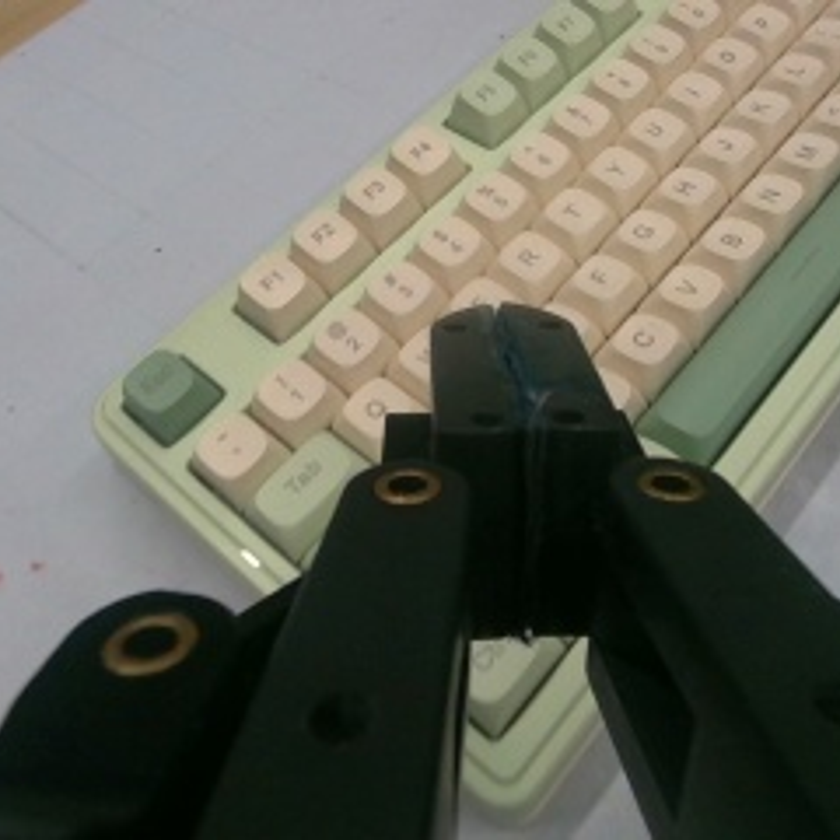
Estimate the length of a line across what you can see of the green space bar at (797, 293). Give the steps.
True span ≈ 1.7 cm
Edge pixels: (768, 269), (822, 314)
Apparent span = √((822 - 768)² + (314 - 269)²) = 70 px
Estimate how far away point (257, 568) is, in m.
0.17
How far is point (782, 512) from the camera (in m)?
0.18
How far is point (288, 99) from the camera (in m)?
0.30
